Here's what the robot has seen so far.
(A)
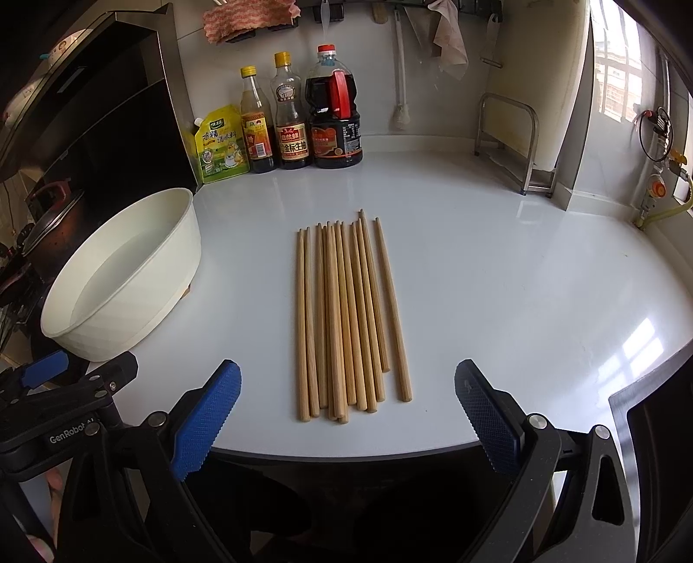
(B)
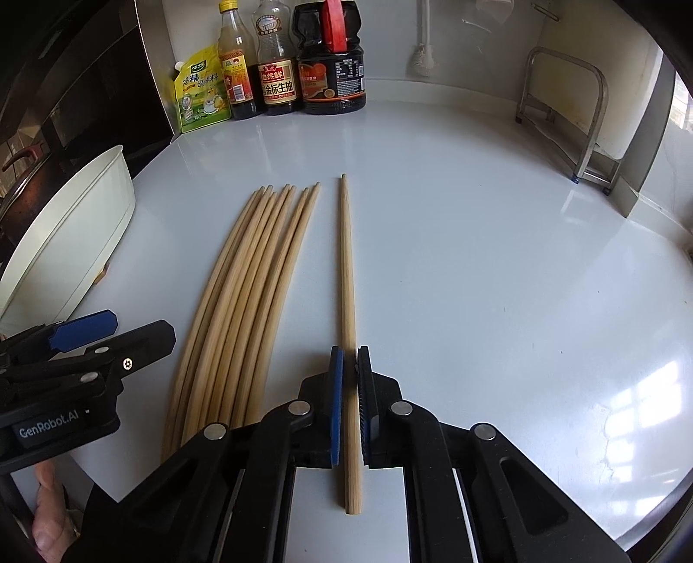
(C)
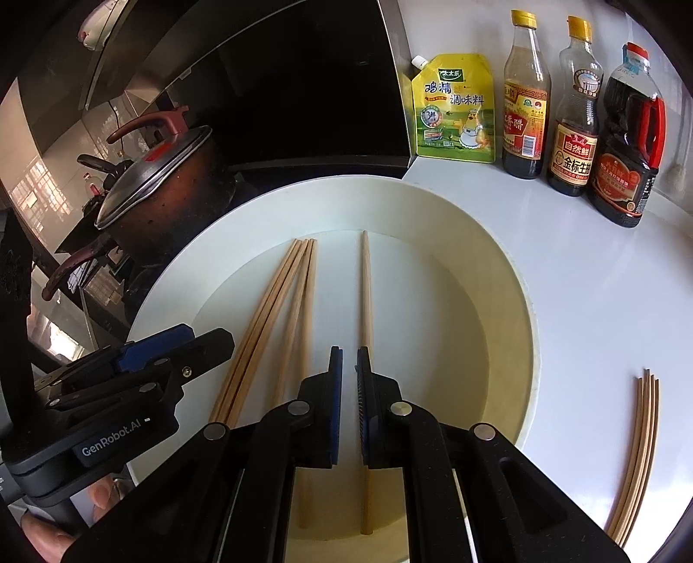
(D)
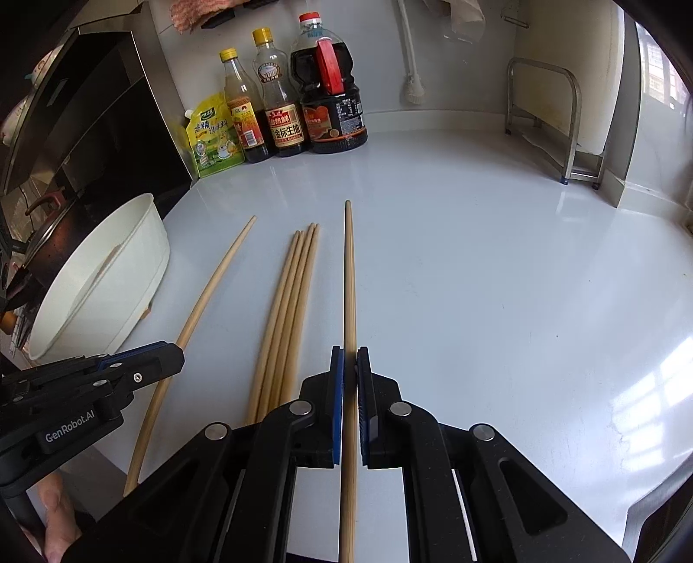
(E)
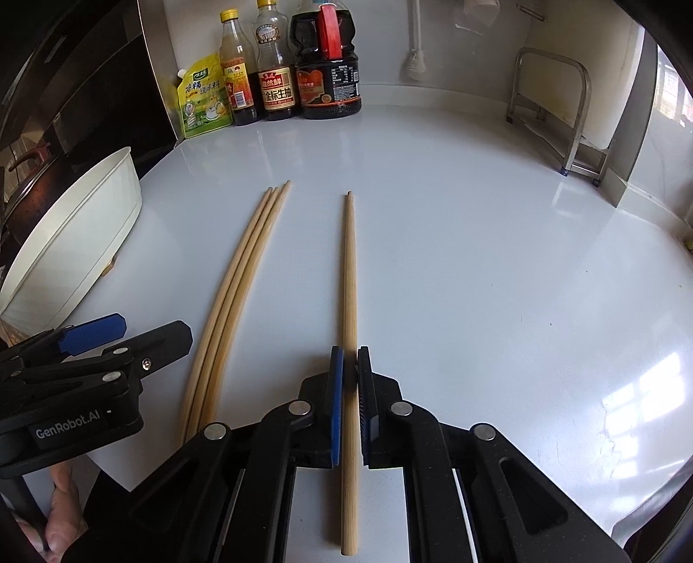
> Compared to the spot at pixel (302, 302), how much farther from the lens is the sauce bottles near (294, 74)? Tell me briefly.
Roughly 0.17 m farther from the camera.
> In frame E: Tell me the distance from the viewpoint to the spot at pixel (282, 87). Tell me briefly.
I'd say 0.33 m.
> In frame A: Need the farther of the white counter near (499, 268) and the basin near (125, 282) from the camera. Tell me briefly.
The white counter is more distant.
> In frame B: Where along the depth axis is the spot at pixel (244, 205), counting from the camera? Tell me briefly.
The depth is 0.21 m.
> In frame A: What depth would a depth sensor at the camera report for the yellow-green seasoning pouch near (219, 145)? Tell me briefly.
0.49 m from the camera.
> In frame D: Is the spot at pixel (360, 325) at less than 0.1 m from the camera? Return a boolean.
False
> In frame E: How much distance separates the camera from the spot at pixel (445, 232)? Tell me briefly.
It's roughly 0.18 m from the lens.
